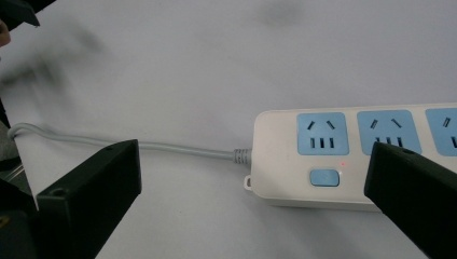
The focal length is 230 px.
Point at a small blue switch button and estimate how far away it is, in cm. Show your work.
Position in the image: (324, 177)
Edge pixels: (310, 178), (338, 178)
Span in pixels = 338 - 310 = 28 px
Real span ≈ 1.7 cm
Depth = focal length * real span / span in pixels = 230 * 1.7 / 28 = 14.0 cm
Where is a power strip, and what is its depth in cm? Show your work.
Position in the image: (313, 142)
Edge pixels: (349, 108), (353, 209)
Span in pixels = sqrt((353 - 349)^2 + (209 - 108)^2) = 101 px
Real span ≈ 6.9 cm
Depth = focal length * real span / span in pixels = 230 * 6.9 / 101 = 15.7 cm
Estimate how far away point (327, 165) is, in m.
0.156
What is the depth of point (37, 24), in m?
0.283
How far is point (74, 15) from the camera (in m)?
0.417
